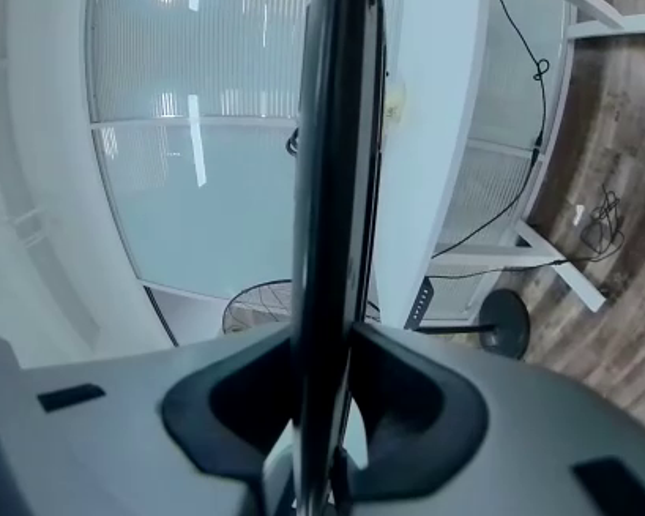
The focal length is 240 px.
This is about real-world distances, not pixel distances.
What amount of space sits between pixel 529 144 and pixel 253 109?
1.171m

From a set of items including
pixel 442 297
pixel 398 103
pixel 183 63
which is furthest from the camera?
pixel 442 297

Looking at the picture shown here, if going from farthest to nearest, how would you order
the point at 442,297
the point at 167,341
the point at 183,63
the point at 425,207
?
the point at 167,341
the point at 442,297
the point at 183,63
the point at 425,207

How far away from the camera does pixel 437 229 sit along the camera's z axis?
0.365m

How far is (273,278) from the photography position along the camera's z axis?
1296 mm

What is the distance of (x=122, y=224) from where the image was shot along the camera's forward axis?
3.941ft

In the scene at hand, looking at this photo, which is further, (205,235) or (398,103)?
(205,235)

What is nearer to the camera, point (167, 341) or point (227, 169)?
point (227, 169)

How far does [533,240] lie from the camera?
829 millimetres

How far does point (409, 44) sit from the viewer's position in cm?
47.4

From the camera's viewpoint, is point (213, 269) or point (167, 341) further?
point (167, 341)

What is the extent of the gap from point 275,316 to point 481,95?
1216mm

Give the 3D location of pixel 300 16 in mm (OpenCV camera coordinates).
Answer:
(-84, -810, 555)

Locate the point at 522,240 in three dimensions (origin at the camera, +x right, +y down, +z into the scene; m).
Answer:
(0.978, -0.045, 0.961)

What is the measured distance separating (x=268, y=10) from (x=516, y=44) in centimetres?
95.2

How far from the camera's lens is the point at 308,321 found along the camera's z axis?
8.1cm

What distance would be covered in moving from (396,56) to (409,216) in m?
0.606

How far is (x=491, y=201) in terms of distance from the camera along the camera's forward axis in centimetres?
92.7

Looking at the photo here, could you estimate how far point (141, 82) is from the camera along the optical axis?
28.20 inches

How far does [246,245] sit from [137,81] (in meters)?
0.935

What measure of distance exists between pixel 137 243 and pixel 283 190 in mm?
1042

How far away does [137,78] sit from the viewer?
702 mm

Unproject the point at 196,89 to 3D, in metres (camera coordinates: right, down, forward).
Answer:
(-0.516, -0.649, 0.733)
